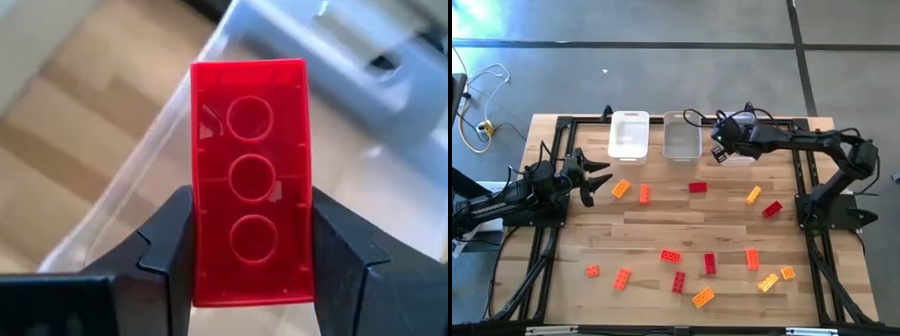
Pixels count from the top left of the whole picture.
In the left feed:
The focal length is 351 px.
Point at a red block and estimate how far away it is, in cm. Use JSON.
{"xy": [250, 181], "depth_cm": 9.3}
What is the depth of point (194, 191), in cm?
9.3
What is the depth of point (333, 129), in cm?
25.2
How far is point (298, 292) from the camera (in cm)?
8.9
